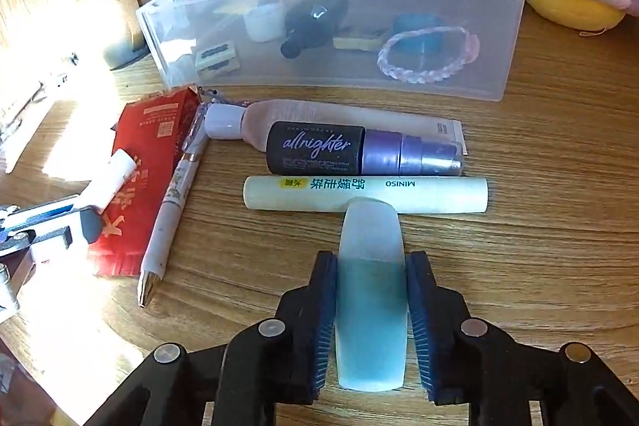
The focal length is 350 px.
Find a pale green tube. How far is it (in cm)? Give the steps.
Pixel: (364, 193)
Edge pixels: (241, 194), (488, 195)
Size in the image = sqrt((488 - 241)^2 + (195 - 194)^2) = 247 px
True size: about 10.8 cm
Depth = focal length * true size / size in the image = 350 * 10.8 / 247 = 15.3 cm
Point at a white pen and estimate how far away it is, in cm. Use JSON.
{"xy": [174, 210], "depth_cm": 15.1}
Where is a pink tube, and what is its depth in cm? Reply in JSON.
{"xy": [352, 115], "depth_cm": 18.3}
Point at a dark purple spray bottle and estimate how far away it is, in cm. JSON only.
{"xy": [352, 148], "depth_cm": 14.7}
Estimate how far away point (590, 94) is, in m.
0.206
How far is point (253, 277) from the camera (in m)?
0.133
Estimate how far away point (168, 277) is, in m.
0.134
